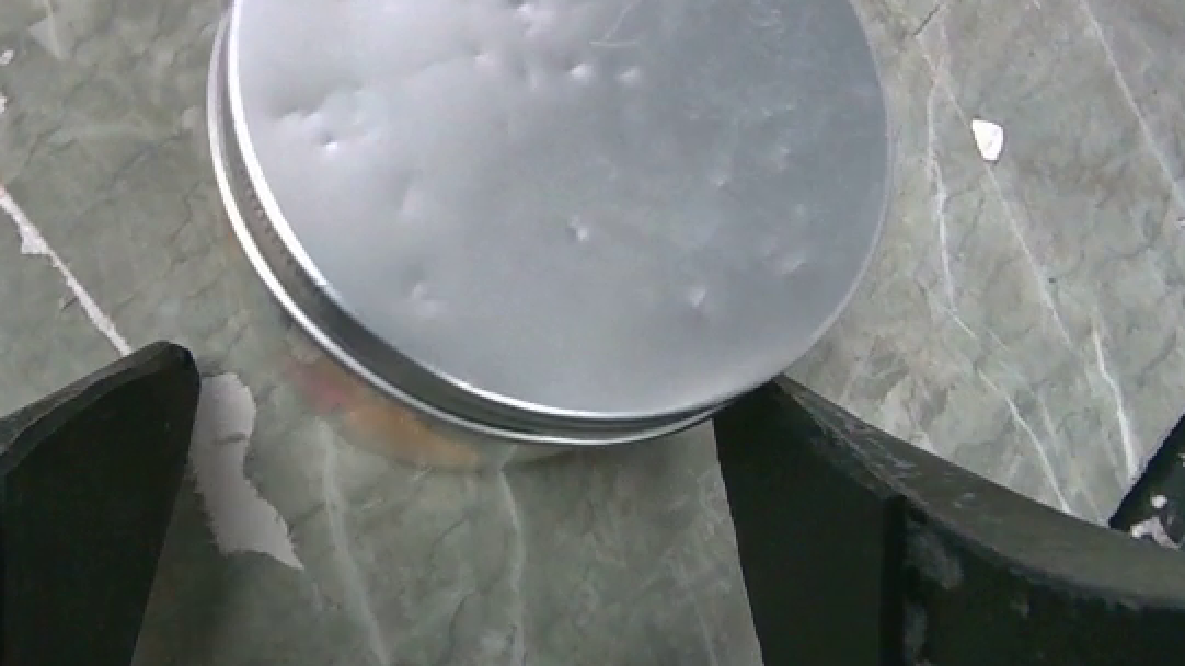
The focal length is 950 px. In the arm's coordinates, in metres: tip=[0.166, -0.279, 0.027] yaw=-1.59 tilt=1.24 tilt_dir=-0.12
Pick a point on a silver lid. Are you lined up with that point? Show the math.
Silver lid: pixel (550, 147)
Spot straight below the gripper: (449, 362)
Gap right in the image ≈ -0.001 m
Gap up in the image ≈ 0.012 m
Image right, in the arm's axes = (cos(yaw), sin(yaw)) = (cos(-1.59), sin(-1.59)) = (-0.019, -1.000)
Image up, in the arm's axes = (-sin(yaw), cos(yaw)) = (1.000, -0.019)
Move = gap right × image right + gap up × image up = -0.001 × (-0.019, -1.000) + 0.012 × (1.000, -0.019) = (0.012, 0.001) m
New position = tip + move = (0.166, -0.279) + (0.012, 0.001) = (0.178, -0.278) m
Distance to move = √(0.012² + 0.001²) = 0.012 m
Lined up (within 0.02 m)? 0.012 < 0.02, so yes
